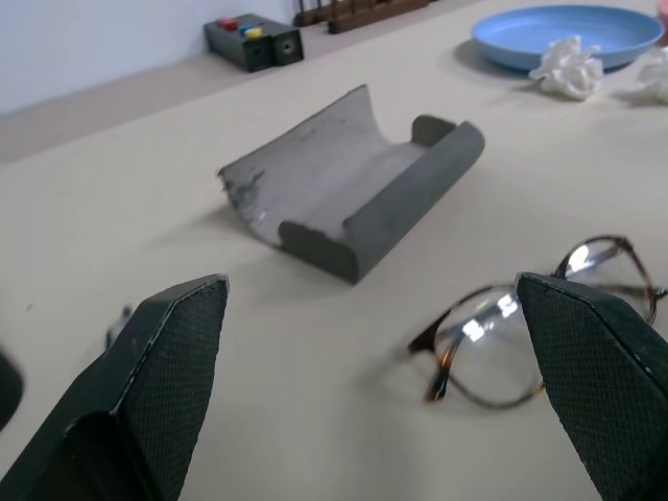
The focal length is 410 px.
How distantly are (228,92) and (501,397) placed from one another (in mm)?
447

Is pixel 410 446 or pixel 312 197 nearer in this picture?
pixel 410 446

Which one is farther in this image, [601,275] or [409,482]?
[601,275]

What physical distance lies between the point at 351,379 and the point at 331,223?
10.8cm

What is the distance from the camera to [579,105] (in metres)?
0.346

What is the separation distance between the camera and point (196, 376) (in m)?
0.080

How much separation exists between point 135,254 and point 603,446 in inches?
10.07

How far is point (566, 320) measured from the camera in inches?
3.17

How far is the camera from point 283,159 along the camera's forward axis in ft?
0.905

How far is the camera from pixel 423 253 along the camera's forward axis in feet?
0.753

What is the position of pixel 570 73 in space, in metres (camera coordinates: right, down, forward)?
(0.207, -0.155, 0.354)

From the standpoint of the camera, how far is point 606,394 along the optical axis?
6.8 centimetres

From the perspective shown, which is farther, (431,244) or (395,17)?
(395,17)

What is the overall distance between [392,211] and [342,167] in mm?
93

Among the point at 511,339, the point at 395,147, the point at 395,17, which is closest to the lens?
the point at 511,339

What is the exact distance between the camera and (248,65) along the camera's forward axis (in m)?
0.526

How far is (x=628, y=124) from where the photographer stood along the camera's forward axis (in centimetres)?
31.2

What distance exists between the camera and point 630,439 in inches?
2.48

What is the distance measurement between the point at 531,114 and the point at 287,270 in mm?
257

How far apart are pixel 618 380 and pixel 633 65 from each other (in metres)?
0.459

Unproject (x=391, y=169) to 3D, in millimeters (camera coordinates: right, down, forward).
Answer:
(42, -59, 297)

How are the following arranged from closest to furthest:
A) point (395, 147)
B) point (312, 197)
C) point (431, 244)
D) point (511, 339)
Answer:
point (511, 339) → point (431, 244) → point (312, 197) → point (395, 147)

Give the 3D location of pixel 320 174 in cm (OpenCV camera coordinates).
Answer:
(-0.9, -5.4, 29.1)
